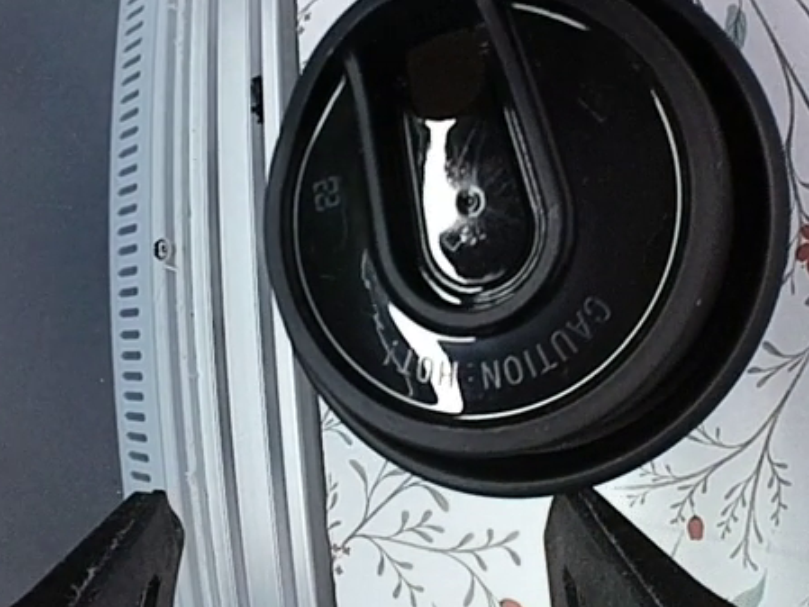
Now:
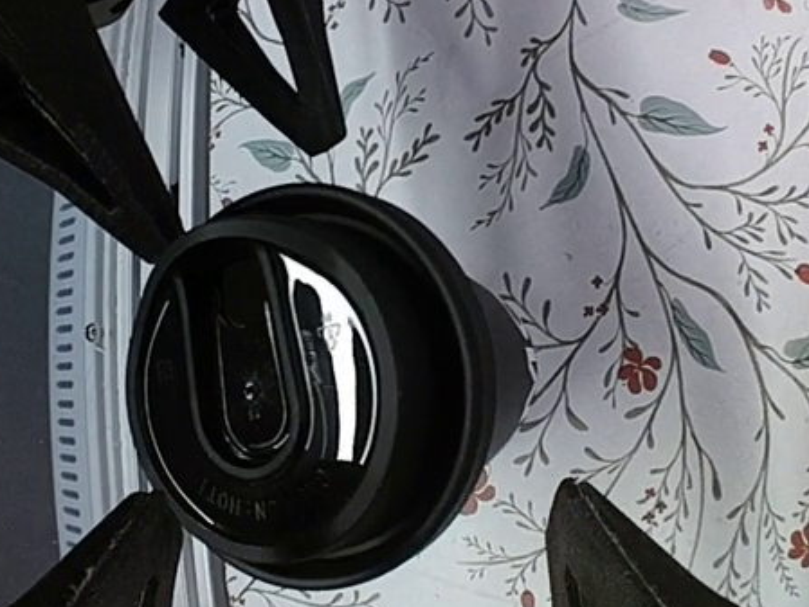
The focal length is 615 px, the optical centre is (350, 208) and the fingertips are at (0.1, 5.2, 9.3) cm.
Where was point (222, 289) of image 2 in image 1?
[408, 77]
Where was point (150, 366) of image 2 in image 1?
[302, 191]
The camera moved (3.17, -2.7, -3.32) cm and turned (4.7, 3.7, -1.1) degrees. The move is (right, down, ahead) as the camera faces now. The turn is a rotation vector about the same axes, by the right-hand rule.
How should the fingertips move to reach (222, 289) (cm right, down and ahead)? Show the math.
Same point in image 1: (408, 77)
Lens distortion: small
Corrected for the turn = (408, 77) rotated by (-4.7, -3.7, 1.1) degrees = (370, 130)
Disparity in y = 130 - 289 = -159 px
Pixels from centre = 130 - 208 = -78 px
Depth = (focal length * move down - pixels from centre * move ahead) / disparity = (615 * (-2.7) - (-78) * (-3.32)) / (-159) = (-1660.5 - 258.96) / (-159) = -1919.46 / (-159) = 12.1 cm
Right of the camera = (x - centre x) * depth / focal length = (222 - 350) * 12.1 / 615 = -2.5 cm
Down from the camera = (y - centre y) * depth / focal length = (289 - 208) * 12.1 / 615 = 1.6 cm
Offset = (right, down, depth) - fingertips = (-2.5, 1.6, 12.1) - (0.1, 5.2, 9.3) = (-2.6, -3.6, 2.8) cm
Would the fingertips close on that exact spot? no
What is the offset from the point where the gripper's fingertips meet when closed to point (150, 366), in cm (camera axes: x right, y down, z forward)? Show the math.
Same point in image 1: (302, 191)
Lens distortion: too large to triangulate
Depth by eye: about 12.7 cm
Right of the camera: about -4.4 cm
Down from the camera: about 3.5 cm
Offset = (right, down, depth) - fingertips = (-4.4, 3.5, 12.7) - (0.1, 5.2, 9.3) = (-4.5, -1.7, 3.4) cm
Would the fingertips close on that exact spot? no
